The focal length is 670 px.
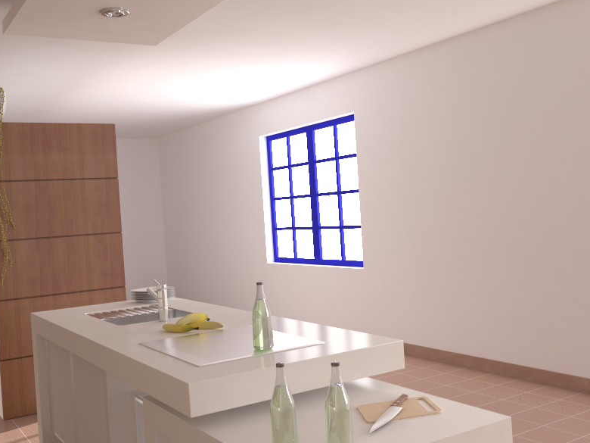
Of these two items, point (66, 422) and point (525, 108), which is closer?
point (66, 422)

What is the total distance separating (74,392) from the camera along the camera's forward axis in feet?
10.4

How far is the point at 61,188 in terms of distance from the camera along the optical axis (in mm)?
4667

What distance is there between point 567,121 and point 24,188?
3.62 metres

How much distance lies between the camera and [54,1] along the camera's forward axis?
10.5 feet

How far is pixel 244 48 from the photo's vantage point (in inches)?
195

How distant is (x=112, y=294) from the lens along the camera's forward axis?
4.85 m

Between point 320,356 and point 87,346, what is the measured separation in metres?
1.13

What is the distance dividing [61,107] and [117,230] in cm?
256

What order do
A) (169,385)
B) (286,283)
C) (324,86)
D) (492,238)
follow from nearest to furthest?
(169,385) < (492,238) < (324,86) < (286,283)

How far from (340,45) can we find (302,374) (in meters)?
3.48

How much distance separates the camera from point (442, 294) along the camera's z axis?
5345 millimetres

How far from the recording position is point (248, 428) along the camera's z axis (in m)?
1.96

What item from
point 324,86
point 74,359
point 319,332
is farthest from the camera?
point 324,86

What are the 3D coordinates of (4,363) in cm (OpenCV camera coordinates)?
(-195, 95, 444)

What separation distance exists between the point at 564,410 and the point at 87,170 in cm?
350

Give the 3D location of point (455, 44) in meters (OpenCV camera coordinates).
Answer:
(1.20, -1.33, 5.07)

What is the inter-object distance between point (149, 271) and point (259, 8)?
656 cm

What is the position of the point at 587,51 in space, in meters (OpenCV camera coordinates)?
(1.80, -1.05, 4.20)

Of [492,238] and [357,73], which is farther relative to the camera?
[357,73]

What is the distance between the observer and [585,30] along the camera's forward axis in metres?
4.20

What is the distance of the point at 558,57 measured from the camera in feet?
14.3

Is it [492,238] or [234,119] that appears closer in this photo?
[492,238]
